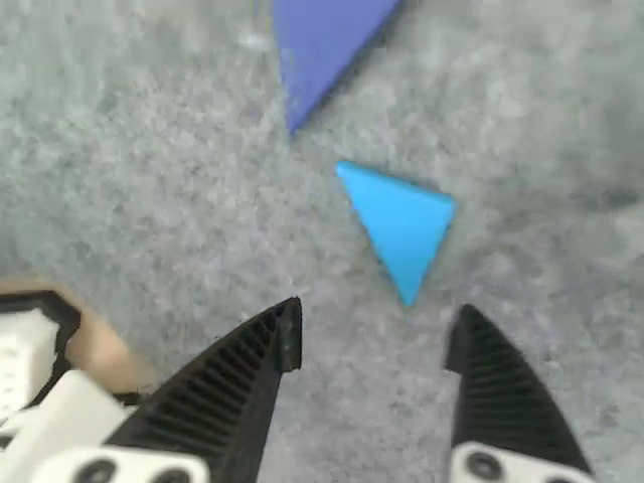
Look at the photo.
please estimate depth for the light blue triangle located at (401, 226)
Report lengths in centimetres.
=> Depth: 12.9 centimetres.
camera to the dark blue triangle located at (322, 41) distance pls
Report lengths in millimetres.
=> Estimated at 113 millimetres.
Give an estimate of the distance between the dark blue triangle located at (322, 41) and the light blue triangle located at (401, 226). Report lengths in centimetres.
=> Estimated: 5.3 centimetres.
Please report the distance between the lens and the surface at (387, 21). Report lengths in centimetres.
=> It's about 11.6 centimetres away.
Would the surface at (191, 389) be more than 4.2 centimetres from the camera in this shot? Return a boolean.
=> true
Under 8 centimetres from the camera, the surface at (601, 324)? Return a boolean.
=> false
